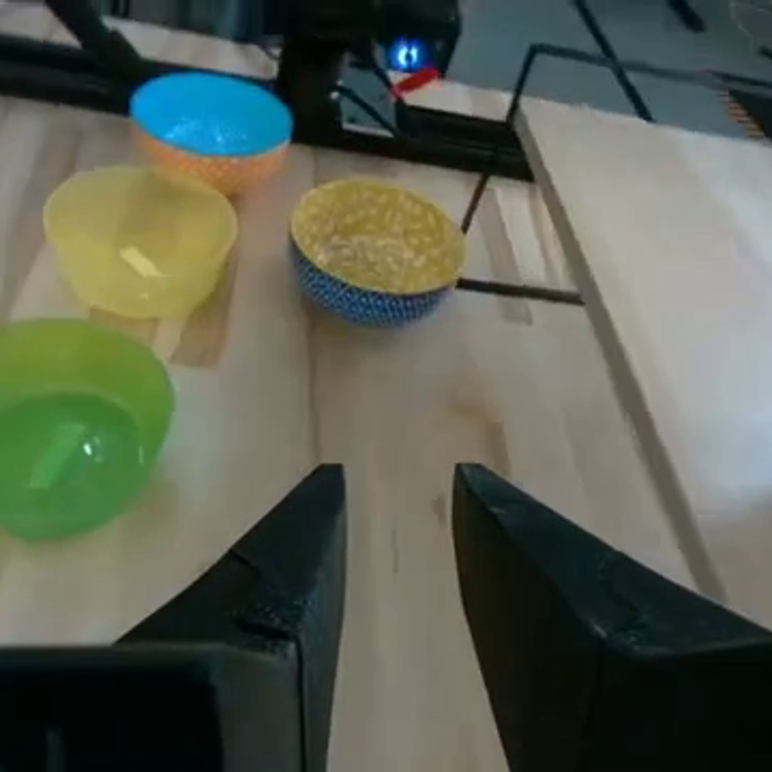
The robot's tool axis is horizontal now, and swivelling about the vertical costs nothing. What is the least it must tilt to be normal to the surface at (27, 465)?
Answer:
approx. 90°
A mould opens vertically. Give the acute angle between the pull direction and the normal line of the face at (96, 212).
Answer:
approx. 42°
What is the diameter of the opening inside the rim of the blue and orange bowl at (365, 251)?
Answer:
approx. 12 cm
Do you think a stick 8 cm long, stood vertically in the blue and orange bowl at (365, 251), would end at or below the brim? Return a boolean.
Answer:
false
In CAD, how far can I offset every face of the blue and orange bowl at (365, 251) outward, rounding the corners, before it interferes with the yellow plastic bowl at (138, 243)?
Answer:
approx. 4 cm
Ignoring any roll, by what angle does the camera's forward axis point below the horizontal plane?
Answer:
approx. 46°
